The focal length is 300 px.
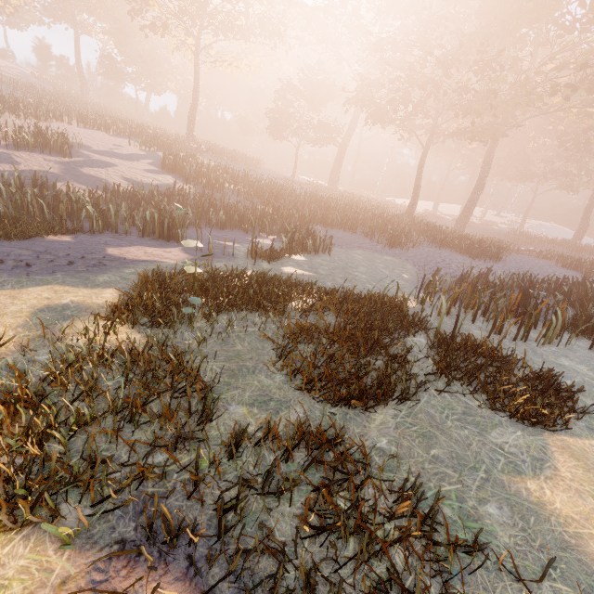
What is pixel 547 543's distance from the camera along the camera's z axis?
293cm

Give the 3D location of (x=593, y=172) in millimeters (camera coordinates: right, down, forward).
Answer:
(45679, -19229, 45750)

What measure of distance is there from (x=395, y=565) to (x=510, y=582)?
3.30 ft

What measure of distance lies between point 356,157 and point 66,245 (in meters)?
57.9

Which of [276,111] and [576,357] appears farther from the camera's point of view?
[276,111]

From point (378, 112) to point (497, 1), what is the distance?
1193cm

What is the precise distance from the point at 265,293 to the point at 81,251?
5.97 metres

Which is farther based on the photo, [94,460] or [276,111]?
[276,111]

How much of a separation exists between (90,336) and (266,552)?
176 inches

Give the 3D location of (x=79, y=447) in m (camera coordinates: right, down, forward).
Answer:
(-2.38, 1.65, 3.24)

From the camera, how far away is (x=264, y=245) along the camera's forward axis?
14344mm

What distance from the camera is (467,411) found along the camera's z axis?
15.4 ft

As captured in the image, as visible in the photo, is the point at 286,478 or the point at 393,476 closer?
the point at 286,478

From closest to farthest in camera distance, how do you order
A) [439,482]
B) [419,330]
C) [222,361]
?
[439,482], [222,361], [419,330]

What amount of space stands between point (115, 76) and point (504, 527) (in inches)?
2889

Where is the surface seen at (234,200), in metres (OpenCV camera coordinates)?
(-4.16, -6.38, 19.72)

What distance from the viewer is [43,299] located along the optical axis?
231 inches

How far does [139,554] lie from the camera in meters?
2.44

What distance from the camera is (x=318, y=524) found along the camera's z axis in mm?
2809

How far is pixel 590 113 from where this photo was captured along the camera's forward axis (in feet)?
105

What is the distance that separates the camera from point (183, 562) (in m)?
2.43

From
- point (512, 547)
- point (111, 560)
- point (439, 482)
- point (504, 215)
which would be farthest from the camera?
point (504, 215)

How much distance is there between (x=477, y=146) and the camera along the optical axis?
48750 millimetres
